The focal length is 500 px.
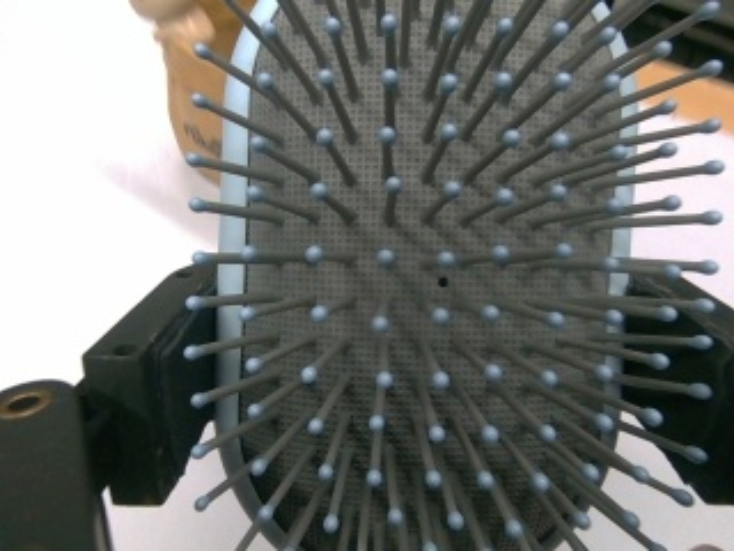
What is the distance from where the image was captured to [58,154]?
0.902 feet

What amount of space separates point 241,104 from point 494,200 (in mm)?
45

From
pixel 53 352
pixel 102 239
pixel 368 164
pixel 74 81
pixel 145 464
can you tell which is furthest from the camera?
pixel 74 81

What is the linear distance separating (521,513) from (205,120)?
202 mm

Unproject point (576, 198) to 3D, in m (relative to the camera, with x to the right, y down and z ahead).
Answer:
(0.035, -0.013, 0.082)

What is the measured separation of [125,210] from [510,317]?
0.749 ft

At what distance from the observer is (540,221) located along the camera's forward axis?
0.079 m

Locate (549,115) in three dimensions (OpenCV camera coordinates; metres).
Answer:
(0.029, -0.026, 0.079)

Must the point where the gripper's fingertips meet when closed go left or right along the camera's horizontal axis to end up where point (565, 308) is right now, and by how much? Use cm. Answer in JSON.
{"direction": "right", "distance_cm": 2.0}

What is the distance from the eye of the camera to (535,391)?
0.264 feet

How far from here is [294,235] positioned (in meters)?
0.083

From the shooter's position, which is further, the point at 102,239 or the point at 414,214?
the point at 102,239

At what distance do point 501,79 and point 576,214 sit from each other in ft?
0.076

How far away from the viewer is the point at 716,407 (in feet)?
0.220

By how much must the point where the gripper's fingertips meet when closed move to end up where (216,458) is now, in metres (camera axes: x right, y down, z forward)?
(-0.066, 0.061, 0.072)

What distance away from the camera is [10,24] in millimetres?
349

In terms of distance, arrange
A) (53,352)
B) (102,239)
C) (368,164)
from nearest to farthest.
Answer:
(368,164), (53,352), (102,239)

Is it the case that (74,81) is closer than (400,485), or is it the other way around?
(400,485)

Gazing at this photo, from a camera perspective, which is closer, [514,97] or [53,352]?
[514,97]

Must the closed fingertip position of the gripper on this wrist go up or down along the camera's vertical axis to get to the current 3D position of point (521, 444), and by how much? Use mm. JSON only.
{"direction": "down", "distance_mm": 22}

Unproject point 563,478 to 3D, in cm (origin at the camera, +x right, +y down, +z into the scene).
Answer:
(3.3, 3.4, 8.2)

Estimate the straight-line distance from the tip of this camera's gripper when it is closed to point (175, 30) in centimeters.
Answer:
16.4

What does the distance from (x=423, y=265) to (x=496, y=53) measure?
0.035m

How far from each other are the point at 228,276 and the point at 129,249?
0.184 meters

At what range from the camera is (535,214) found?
3.19 inches

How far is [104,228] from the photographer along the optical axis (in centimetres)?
24.5

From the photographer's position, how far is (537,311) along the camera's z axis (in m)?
0.074
